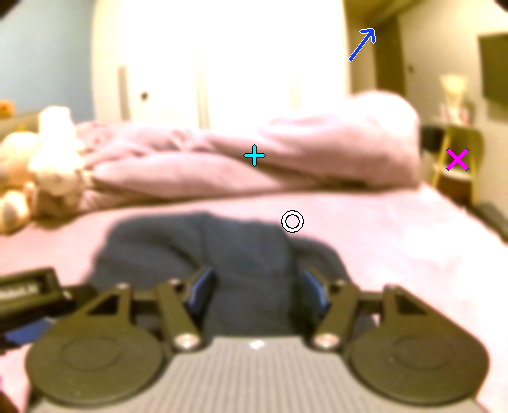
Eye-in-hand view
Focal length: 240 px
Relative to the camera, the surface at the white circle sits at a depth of 17 inches.
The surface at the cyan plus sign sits 22 inches from the camera.
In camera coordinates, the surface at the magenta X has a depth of 57 inches.
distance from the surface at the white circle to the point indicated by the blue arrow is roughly 155 inches
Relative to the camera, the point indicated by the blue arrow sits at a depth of 99 inches.
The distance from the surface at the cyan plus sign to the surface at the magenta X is 77 inches.
